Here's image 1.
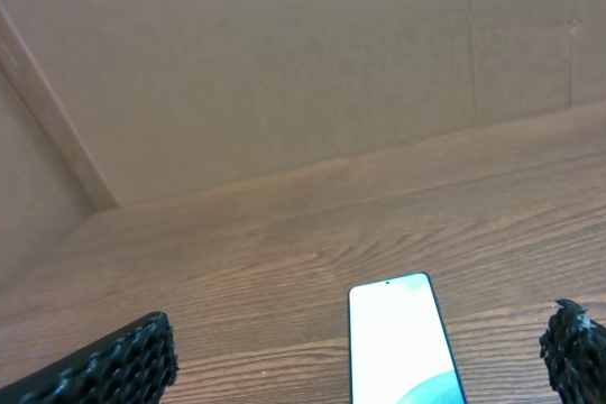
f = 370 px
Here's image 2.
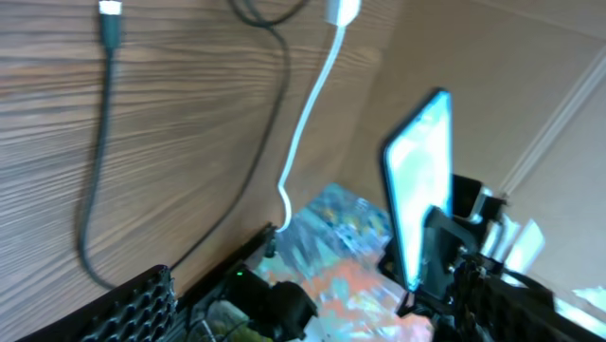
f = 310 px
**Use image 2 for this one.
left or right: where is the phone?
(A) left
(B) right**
B

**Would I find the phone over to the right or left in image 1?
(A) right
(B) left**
A

